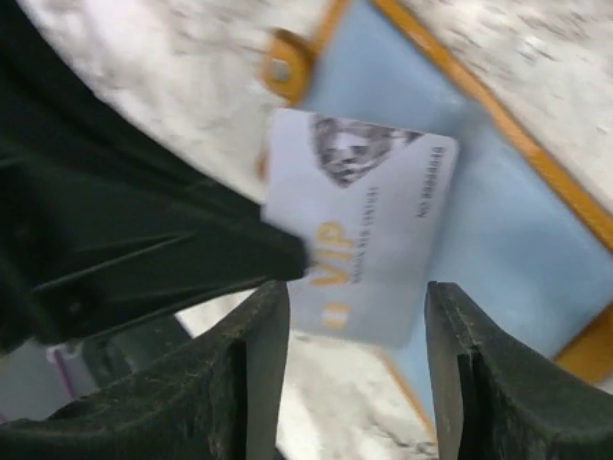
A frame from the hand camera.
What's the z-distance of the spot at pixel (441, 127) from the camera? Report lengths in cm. 19.6 cm from the camera.
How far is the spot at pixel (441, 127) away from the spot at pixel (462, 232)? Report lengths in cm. Close to 3.6 cm.
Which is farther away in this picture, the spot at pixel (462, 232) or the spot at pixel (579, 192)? It would be the spot at pixel (462, 232).
